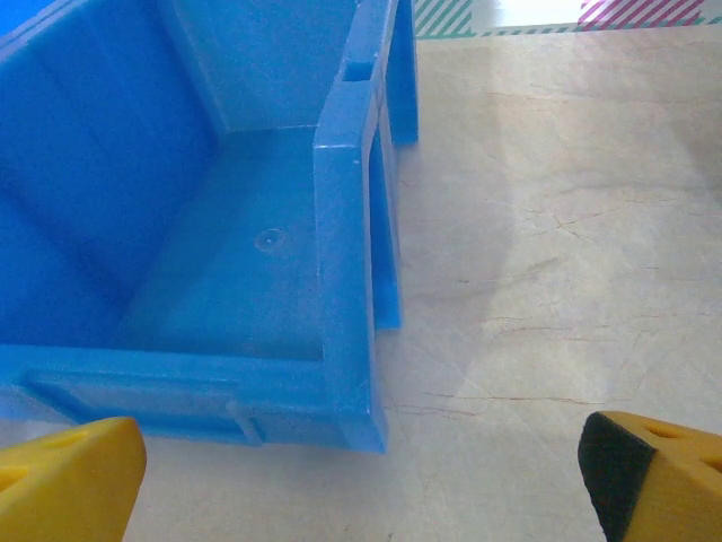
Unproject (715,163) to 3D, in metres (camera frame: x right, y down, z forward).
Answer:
(0.188, -0.057, 0.230)

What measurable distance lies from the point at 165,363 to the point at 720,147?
0.290m

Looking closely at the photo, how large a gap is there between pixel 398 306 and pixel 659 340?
0.335 feet

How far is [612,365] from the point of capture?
0.168 m

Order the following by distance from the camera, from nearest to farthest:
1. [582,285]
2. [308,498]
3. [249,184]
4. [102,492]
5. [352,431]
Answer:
[102,492] → [352,431] → [308,498] → [582,285] → [249,184]

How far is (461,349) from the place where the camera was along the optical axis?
18.2 cm

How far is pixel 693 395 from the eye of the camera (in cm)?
15.6

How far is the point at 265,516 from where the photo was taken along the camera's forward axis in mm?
152

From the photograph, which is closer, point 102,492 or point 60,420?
point 102,492

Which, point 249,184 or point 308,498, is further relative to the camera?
point 249,184

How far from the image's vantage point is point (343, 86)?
0.355ft

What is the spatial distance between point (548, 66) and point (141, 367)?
1.084 ft

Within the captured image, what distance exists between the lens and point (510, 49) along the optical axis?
0.346m

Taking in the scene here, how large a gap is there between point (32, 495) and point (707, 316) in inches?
8.57

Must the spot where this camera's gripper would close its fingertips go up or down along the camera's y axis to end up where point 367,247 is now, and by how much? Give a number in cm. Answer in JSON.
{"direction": "up", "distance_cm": 4.1}

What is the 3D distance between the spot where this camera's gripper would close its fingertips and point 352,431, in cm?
3.8

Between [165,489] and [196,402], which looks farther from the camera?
[165,489]

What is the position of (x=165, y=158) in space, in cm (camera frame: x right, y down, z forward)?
(-10.5, -6.3, 24.4)

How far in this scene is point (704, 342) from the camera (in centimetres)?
16.8

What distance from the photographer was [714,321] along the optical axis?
0.173m

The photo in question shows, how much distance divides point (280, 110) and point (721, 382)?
0.279 meters

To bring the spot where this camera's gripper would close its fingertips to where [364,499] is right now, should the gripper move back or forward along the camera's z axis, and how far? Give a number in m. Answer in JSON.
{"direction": "forward", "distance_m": 0.059}

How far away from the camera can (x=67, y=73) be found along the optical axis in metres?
0.182

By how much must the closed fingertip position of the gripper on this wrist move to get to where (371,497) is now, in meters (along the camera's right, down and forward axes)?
(0.004, 0.042, 0.058)

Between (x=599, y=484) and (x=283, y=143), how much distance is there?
26.7cm

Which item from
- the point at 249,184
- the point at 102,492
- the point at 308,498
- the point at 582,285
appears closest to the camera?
the point at 102,492

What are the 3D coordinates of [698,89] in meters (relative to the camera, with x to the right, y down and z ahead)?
(0.214, -0.114, 0.274)
